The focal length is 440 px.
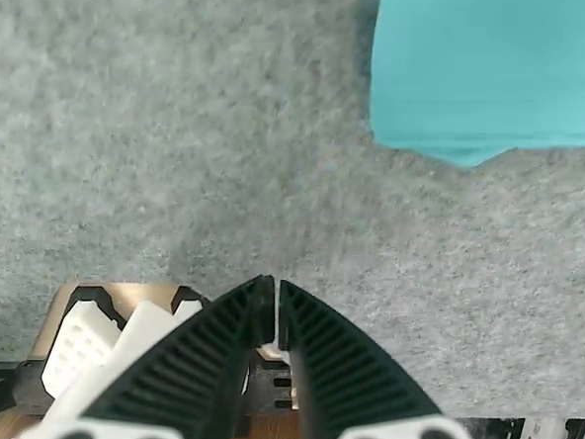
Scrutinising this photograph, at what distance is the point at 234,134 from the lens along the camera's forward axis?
19.9 cm

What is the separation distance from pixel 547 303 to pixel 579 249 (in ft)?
0.107

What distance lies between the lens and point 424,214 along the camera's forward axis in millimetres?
210

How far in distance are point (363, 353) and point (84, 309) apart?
0.602 ft

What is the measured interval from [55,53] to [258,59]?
8.5cm

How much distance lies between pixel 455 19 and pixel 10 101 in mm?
186

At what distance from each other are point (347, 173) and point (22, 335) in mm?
203

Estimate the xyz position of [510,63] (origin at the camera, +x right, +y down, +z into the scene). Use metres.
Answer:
(0.078, -0.055, 0.157)

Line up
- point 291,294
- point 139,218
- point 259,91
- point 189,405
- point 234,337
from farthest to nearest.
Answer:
point 139,218 > point 259,91 > point 291,294 > point 234,337 > point 189,405

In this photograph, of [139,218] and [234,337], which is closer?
[234,337]

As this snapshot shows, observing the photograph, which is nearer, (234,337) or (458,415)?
(234,337)

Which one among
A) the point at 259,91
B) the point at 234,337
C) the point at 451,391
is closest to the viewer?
the point at 234,337

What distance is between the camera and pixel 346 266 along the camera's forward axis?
0.736ft

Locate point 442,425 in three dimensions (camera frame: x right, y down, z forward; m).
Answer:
(0.026, 0.035, 0.076)

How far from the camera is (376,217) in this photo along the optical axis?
212 millimetres

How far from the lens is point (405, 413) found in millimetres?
81

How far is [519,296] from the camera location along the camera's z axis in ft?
0.743

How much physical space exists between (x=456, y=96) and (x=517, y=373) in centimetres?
17.1

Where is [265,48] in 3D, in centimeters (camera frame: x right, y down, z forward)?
(-1.1, -7.0, 18.3)

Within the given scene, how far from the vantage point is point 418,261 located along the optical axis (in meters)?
0.221

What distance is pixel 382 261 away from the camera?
8.74 inches

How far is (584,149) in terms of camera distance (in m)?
0.193
